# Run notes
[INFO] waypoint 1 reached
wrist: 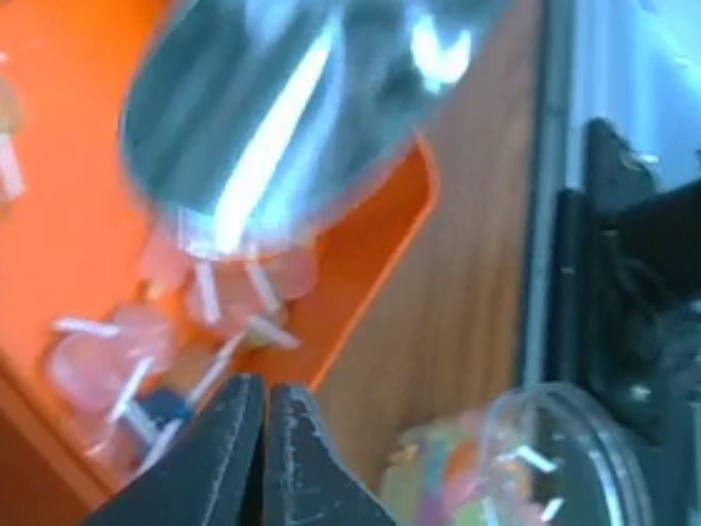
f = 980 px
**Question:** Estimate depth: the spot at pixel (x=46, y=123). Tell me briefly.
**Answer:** Depth: 11.5 inches.

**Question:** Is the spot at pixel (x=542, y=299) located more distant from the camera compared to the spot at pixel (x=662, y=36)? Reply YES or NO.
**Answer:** NO

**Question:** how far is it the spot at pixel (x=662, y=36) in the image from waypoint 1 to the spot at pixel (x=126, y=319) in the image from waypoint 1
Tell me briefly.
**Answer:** Straight line: 23.9 inches.

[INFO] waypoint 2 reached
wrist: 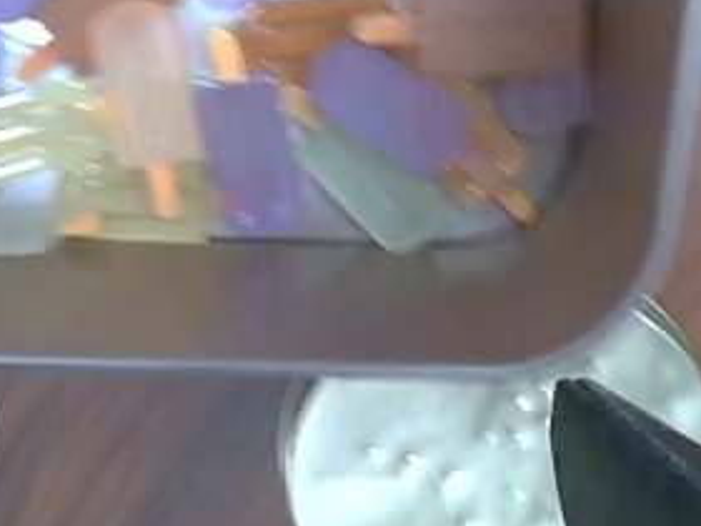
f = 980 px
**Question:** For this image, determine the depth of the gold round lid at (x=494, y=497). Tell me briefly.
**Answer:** Looks like 7.3 inches.

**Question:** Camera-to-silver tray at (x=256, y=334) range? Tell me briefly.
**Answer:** 5.5 inches from the camera.

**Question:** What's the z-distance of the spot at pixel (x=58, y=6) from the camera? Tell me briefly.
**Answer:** Depth: 6.2 inches.

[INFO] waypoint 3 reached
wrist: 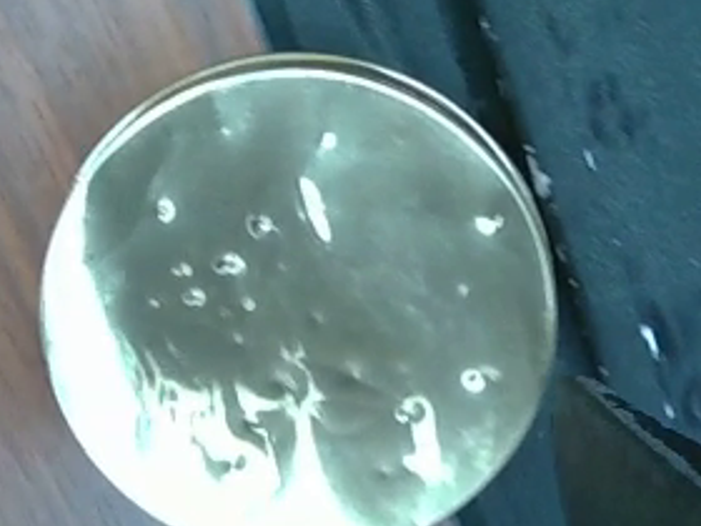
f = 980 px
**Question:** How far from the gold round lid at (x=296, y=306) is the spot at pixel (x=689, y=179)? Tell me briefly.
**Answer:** I get 2.6 inches.

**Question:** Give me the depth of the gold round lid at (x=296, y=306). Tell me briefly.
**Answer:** I'd say 6.0 inches.

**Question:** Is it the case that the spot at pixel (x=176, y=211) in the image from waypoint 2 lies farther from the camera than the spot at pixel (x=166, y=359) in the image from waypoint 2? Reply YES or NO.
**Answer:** YES

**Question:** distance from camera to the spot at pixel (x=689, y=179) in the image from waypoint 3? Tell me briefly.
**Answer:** 6.2 inches, roughly.

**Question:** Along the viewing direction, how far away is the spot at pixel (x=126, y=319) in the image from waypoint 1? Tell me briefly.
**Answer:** Roughly 11.4 inches from the viewpoint.

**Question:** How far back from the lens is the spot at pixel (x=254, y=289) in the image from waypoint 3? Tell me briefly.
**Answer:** It's about 6.0 inches away.

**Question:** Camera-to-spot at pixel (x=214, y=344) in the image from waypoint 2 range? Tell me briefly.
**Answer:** 5.4 inches.

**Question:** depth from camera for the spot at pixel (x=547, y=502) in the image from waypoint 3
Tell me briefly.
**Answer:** It's about 7.0 inches away.

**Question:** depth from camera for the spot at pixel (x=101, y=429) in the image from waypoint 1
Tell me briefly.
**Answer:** That's 10.6 inches.

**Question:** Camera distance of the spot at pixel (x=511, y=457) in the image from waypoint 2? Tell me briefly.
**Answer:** It's roughly 7.3 inches from the lens.

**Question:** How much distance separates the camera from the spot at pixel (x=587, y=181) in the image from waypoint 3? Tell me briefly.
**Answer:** Maybe 6.3 inches.

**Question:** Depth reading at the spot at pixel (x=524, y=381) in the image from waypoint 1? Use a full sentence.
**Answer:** The spot at pixel (x=524, y=381) in the image from waypoint 1 sits about 17.9 inches away.

